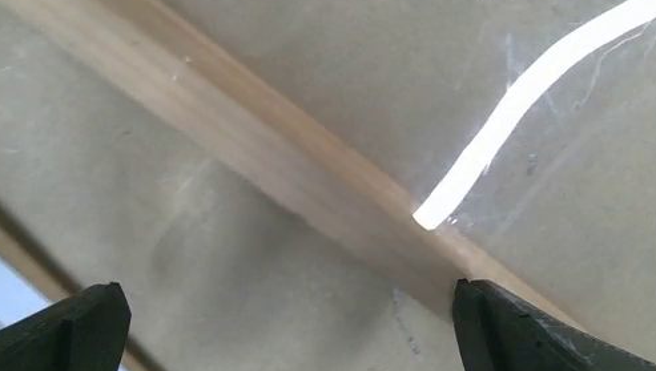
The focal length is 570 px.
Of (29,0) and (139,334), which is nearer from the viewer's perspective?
(29,0)

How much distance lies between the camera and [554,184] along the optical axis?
0.167 m

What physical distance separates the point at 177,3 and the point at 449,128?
0.079m

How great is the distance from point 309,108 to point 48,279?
91 millimetres

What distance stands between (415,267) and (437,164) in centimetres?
3.3

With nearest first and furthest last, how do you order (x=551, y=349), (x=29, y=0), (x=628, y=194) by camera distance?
1. (x=551, y=349)
2. (x=29, y=0)
3. (x=628, y=194)

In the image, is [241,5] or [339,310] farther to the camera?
[339,310]

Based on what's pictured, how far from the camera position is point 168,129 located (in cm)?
15.4

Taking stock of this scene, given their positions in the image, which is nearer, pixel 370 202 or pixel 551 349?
pixel 551 349

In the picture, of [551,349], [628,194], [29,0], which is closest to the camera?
[551,349]

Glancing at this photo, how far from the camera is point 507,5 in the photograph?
150mm

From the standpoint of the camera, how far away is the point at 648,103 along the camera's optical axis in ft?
0.530

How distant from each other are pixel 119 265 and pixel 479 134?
0.110m

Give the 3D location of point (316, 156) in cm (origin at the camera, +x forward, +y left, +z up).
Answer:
(16.0, 0.3, 0.8)

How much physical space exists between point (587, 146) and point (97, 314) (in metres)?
0.138

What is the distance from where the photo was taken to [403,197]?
165mm

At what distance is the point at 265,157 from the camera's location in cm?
15.9

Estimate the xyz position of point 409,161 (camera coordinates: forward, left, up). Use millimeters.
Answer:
(162, -23, 7)

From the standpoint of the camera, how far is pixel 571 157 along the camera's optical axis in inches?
6.50

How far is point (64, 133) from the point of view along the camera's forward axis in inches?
6.01

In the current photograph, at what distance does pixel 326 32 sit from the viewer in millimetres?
149

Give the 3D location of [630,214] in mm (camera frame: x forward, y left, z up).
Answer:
(172, -91, -9)

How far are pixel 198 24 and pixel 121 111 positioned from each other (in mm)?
31
